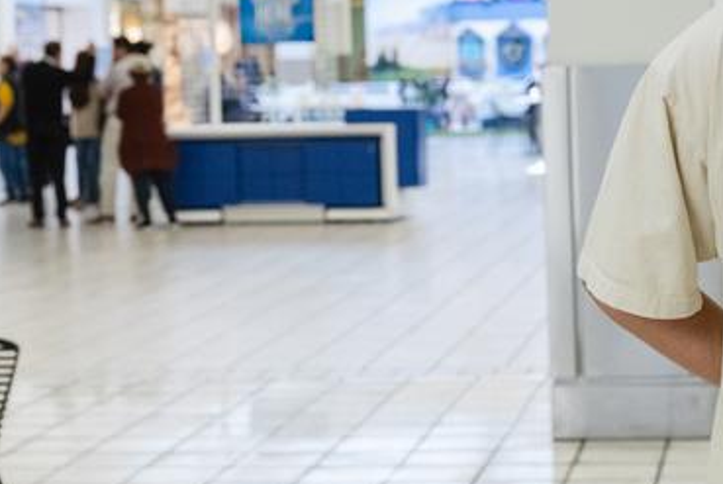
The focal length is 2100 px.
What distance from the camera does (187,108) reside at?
3088 centimetres

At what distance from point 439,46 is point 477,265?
66.0 feet

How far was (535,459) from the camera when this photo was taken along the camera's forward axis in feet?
22.4

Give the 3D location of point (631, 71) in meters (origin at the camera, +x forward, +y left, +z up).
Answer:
(6.92, -0.90, 0.56)

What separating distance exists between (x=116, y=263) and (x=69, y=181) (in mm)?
10425

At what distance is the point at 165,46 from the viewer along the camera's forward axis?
35.4m

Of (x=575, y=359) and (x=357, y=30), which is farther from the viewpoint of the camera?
(x=357, y=30)

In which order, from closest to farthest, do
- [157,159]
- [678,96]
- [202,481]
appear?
[678,96], [202,481], [157,159]

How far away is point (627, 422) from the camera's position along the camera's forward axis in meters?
7.06

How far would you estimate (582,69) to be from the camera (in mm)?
6954

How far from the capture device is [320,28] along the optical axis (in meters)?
31.2

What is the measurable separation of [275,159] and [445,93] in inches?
625

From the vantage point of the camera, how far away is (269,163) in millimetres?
17204

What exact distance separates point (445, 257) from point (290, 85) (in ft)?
53.5

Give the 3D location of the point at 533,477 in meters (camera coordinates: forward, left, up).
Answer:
(6.54, -0.54, -0.73)

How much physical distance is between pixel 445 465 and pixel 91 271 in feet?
23.6

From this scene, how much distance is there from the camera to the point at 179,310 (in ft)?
37.3

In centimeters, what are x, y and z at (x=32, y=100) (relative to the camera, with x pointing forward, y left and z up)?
(1747, 272, 117)

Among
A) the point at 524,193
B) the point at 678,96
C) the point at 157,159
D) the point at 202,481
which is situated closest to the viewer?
the point at 678,96

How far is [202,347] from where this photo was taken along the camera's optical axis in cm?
984

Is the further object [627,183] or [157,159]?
[157,159]

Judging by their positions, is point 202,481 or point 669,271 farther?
point 202,481

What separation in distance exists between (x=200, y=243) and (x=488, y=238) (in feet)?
6.97
